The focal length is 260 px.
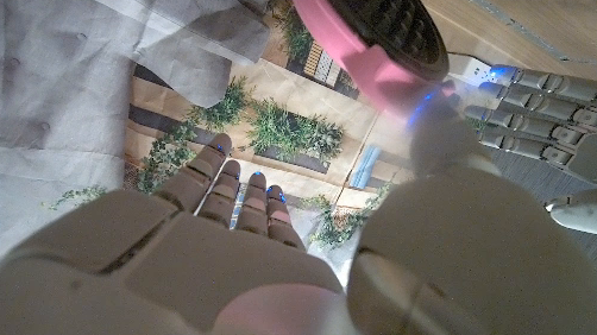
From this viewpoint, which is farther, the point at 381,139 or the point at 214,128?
the point at 381,139

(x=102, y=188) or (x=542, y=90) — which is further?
(x=102, y=188)

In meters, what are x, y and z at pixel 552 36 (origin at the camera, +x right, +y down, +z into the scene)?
(0.365, -0.176, 0.415)

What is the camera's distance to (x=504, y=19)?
40.5cm

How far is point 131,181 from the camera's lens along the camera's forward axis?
1.724 feet

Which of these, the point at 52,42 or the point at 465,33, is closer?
the point at 52,42

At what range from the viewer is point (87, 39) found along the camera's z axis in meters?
0.408

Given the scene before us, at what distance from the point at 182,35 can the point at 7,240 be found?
0.505 metres

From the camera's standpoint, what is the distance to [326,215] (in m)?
0.761

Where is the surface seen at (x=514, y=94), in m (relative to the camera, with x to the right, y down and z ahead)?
(0.249, -0.079, 0.329)

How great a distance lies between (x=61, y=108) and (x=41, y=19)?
5.12 inches

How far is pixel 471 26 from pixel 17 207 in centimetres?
87.8

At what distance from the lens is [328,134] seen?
0.668 meters

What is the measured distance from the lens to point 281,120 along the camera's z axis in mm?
592

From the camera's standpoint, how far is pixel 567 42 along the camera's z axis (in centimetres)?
41.9

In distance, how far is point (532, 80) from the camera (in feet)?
1.034

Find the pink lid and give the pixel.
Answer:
(360,16)

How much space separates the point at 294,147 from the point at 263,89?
0.159 m
